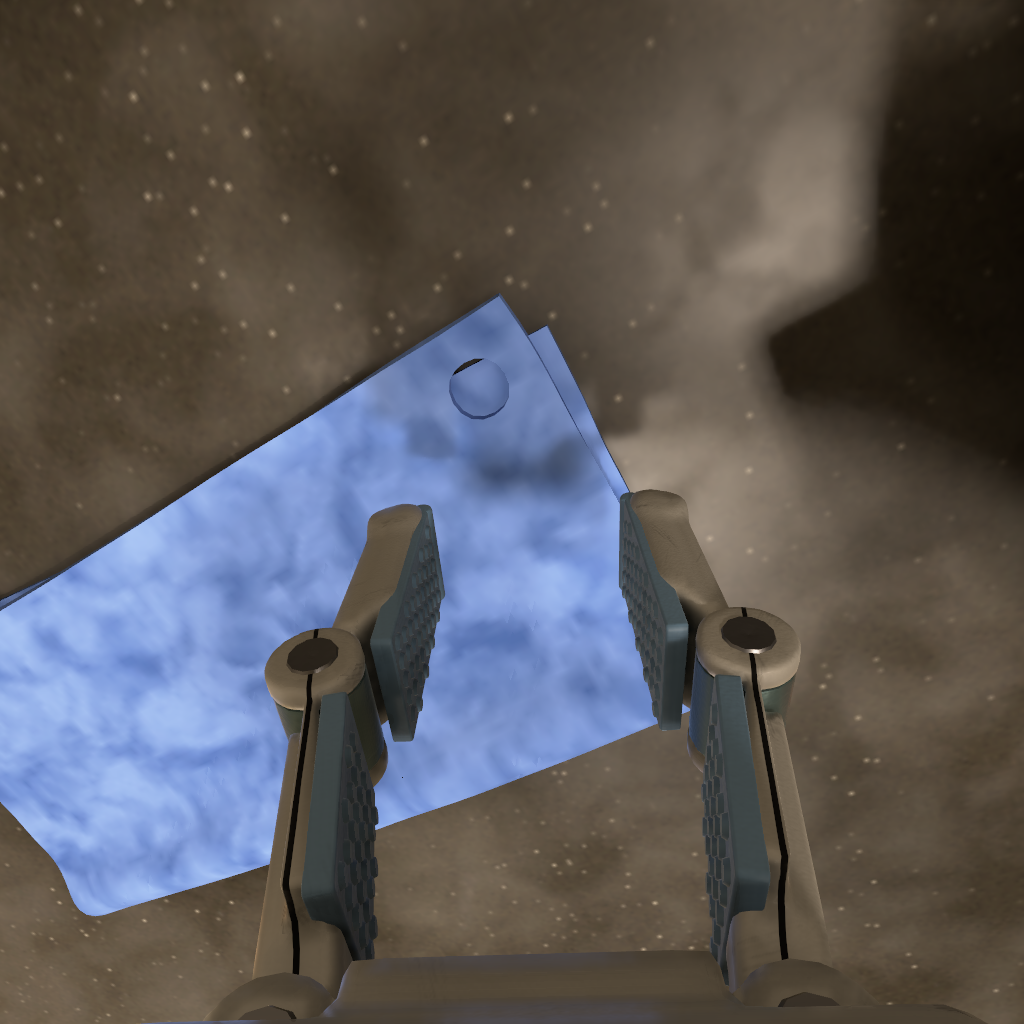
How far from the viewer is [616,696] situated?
0.674ft

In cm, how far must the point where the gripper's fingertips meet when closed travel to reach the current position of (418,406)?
7.4

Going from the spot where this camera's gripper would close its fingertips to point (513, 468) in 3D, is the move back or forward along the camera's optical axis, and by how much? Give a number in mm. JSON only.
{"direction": "forward", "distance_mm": 55}

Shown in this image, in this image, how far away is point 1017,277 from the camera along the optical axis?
16.7cm

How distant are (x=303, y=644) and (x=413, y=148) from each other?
131mm

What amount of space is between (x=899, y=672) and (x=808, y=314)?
12.0cm

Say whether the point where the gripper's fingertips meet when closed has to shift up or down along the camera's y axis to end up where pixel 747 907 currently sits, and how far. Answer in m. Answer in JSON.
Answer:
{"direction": "down", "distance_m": 0.029}

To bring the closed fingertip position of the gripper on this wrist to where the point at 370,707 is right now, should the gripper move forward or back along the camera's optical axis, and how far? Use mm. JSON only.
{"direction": "back", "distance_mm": 30}

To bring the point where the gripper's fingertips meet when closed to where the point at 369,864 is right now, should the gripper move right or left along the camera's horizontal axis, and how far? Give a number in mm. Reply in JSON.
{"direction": "left", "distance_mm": 24}

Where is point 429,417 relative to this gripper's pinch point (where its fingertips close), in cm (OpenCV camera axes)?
(-2.7, -4.1, 5.2)

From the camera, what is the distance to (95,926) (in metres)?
0.299

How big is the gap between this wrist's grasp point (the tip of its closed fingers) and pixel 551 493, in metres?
0.060

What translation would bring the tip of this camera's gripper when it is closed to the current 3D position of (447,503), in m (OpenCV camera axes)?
(-0.023, -0.017, 0.060)

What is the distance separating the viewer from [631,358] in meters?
0.183

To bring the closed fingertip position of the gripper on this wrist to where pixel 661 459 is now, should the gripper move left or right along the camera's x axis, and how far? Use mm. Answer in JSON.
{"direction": "right", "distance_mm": 40}

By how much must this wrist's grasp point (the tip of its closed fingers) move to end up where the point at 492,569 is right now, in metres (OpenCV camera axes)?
(-0.010, 0.003, 0.068)

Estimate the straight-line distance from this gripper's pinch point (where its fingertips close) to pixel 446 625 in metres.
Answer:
0.083

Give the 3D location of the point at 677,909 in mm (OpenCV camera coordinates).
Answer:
(66, 157, 262)

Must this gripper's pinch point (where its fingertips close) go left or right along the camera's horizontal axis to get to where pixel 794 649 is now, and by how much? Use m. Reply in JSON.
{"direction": "right", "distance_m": 0.037}

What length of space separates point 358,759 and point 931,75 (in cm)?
19.1
